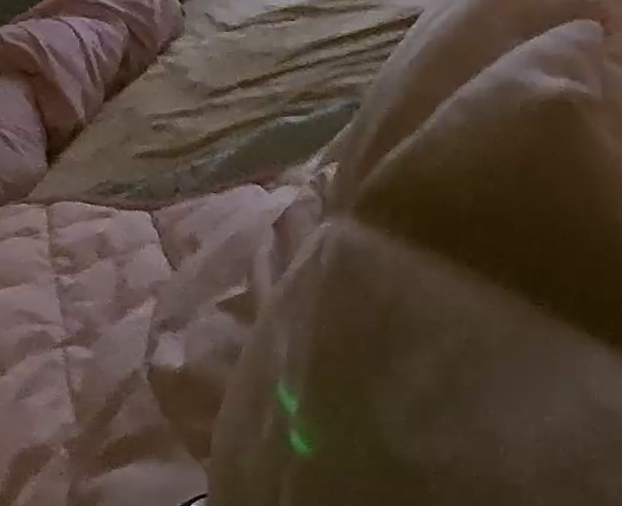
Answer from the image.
ok so the surface at (37, 131) and the surface at (345, 303), which one is further away from the camera in this shot Answer: surface at (37, 131)
ok so the surface at (401, 197) and the surface at (243, 28), which one is further away from the camera in this shot Answer: surface at (243, 28)
ok so the surface at (105, 35) and the surface at (614, 499), which one is further away from the camera in this shot Answer: surface at (105, 35)
Give me the depth of the surface at (113, 89). Report lengths in inches. Just the number. Answer: 45.5
Kindly provide the distance between the surface at (614, 499) and the surface at (37, 131). Report lengths in inches. Just the number. Answer: 43.4
